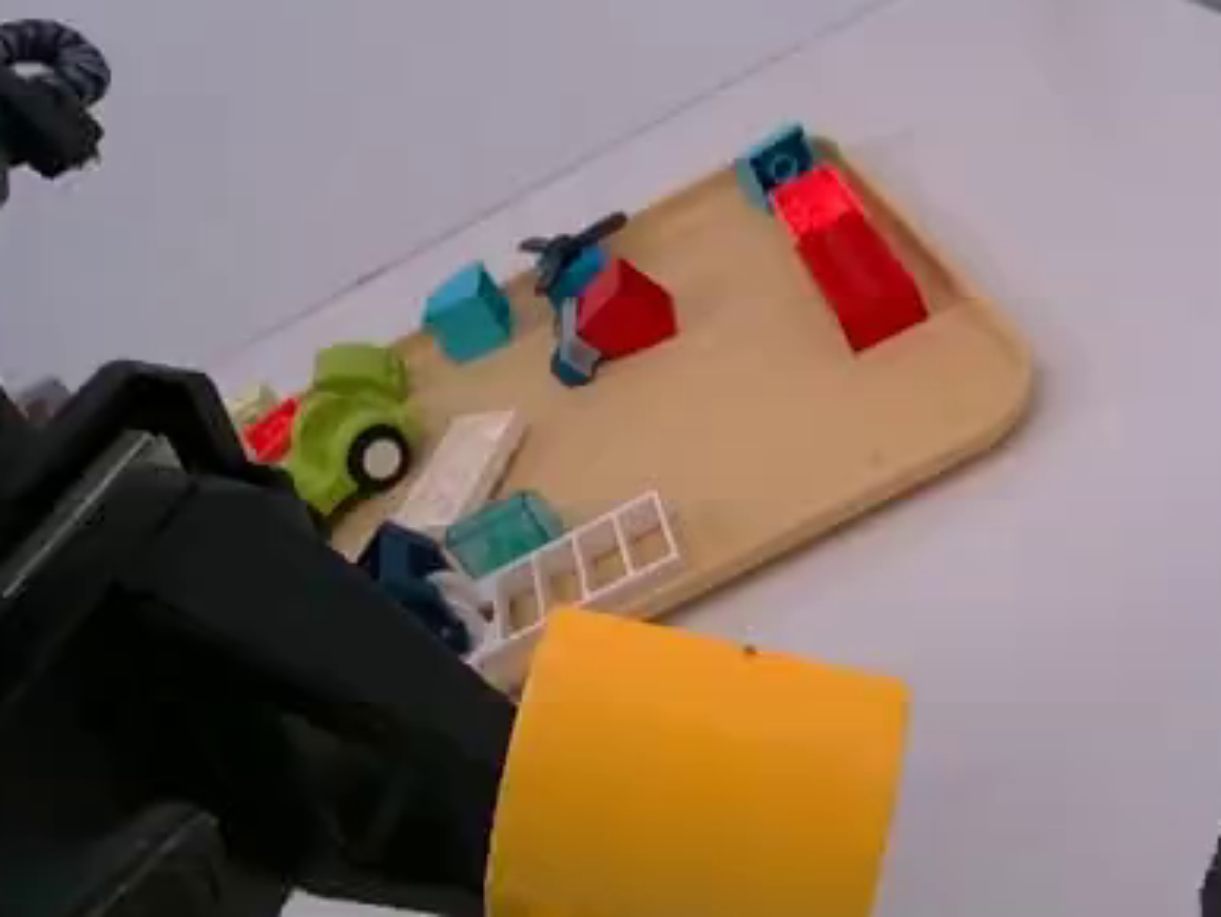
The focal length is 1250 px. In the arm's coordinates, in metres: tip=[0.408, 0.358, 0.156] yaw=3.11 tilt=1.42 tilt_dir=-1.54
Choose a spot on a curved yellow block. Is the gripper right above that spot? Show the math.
Curved yellow block: pixel (703, 795)
Going straight down, the gripper lands at: (754, 910)
Offset right in the picture ≈ -0.002 m
Offset up in the picture ≈ 0.007 m
Picture right, in the arm's axes = (cos(yaw), sin(yaw)) = (cos(3.11), sin(3.11)) = (-1.000, 0.032)
Picture up, in the arm's axes = (-sin(yaw), cos(yaw)) = (-0.032, -1.000)
Move = offset right × picture right + offset up × picture up = -0.002 × (-1.000, 0.032) + 0.007 × (-0.032, -1.000) = (0.002, -0.007) m
Target = tip + move = (0.408, 0.358) + (0.002, -0.007) = (0.410, 0.351) m
Distance to move = √(0.002² + (-0.007)²) = 0.007 m
Lined up (within 0.02 m)? 0.007 < 0.02, so yes
